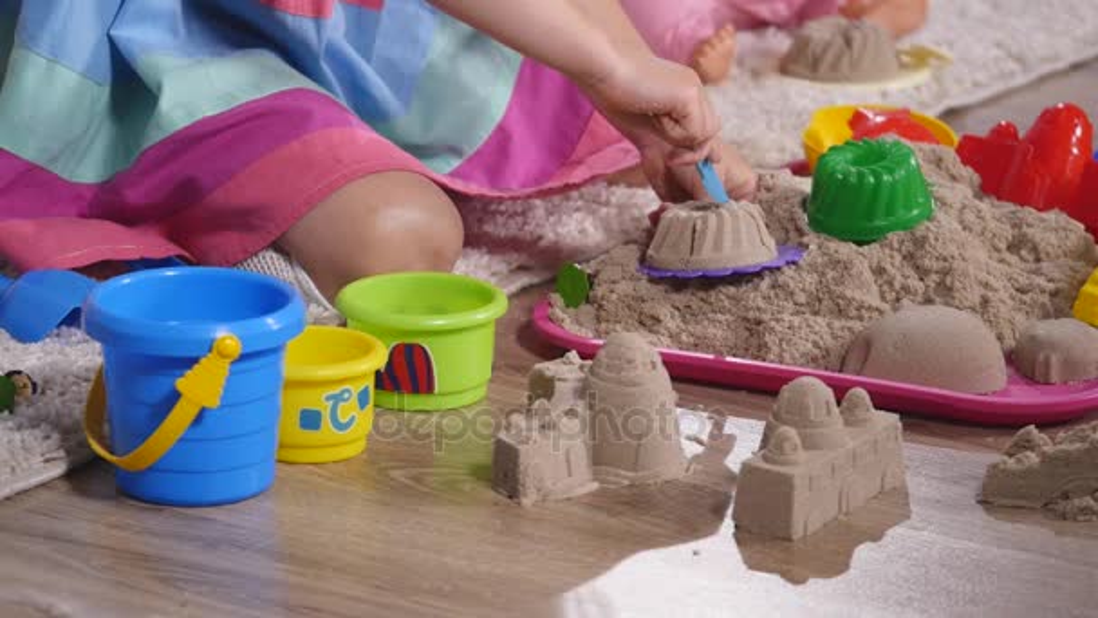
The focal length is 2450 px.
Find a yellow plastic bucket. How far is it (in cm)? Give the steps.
Position in the image: (842, 132)
Edges: (804, 132), (949, 125)
Span in the image = √((949 − 804)² + (132 − 125)²) = 145 px
Physical span ≈ 10.8 cm
Distance = focal length × physical span / span in the image = 2450 × 10.8 / 145 = 182.5 cm
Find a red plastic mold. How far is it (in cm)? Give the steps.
Position in the image: (889, 125)
Edges: (851, 120), (936, 138)
Span in the image = √((936 − 851)² + (138 − 120)²) = 87 px
Physical span ≈ 6.4 cm
Distance = focal length × physical span / span in the image = 2450 × 6.4 / 87 = 180.2 cm
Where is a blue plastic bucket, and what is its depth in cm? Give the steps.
Position in the image: (174, 349)
Edges: (188, 268), (199, 505)
Span in the image = √((199 − 188)² + (505 − 268)²) = 237 px
Physical span ≈ 12.4 cm
Distance = focal length × physical span / span in the image = 2450 × 12.4 / 237 = 128.2 cm
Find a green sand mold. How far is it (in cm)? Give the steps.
Position in the image: (430, 329)
Edges: (358, 280), (490, 374)
Span in the image = √((490 − 358)² + (374 − 280)²) = 162 px
Physical span ≈ 9.4 cm
Distance = focal length × physical span / span in the image = 2450 × 9.4 / 162 = 142.2 cm
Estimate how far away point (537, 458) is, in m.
1.30
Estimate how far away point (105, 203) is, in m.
1.58
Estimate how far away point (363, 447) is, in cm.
137.4
